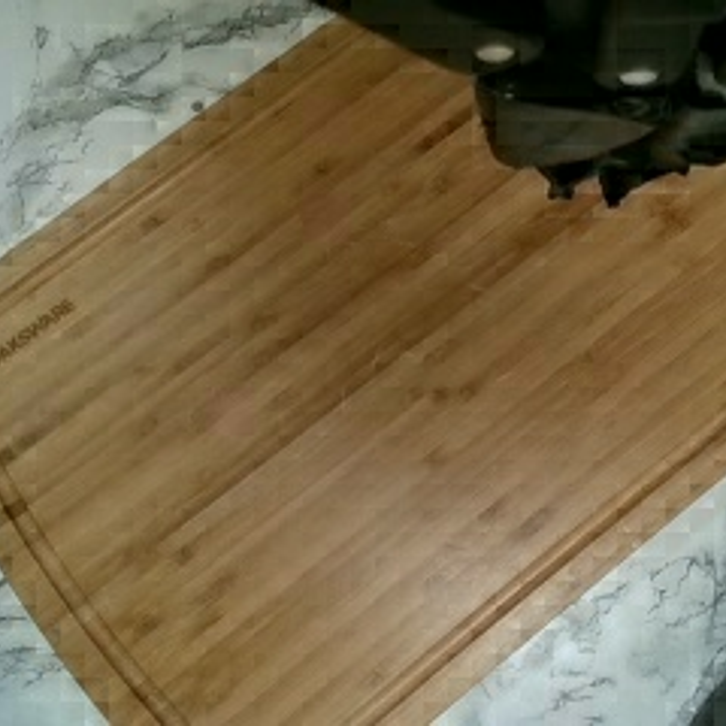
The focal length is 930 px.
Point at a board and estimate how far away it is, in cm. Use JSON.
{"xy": [337, 388], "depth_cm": 43.6}
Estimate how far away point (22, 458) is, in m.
0.44
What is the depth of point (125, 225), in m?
0.46
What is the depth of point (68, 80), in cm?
49.2
